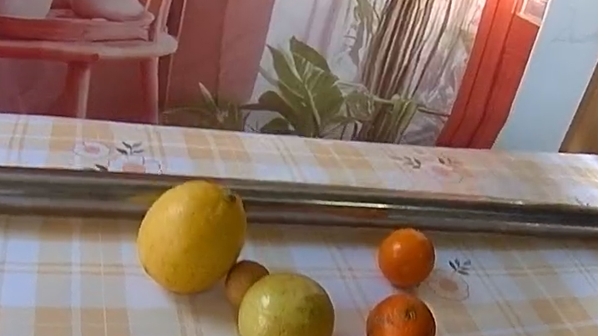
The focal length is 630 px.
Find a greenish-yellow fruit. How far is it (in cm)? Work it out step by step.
Pixel: (191, 234)
Opposite edges: (159, 283), (223, 187)
Size in pixels = √((223 - 159)² + (283 - 187)²) = 115 px
Physical size ≈ 6.0 cm
Distance = focal length · physical size / size in pixels = 630 · 6.0 / 115 = 32.9 cm
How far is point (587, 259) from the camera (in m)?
0.471
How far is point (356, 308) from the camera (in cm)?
36.6
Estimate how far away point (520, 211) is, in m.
0.461
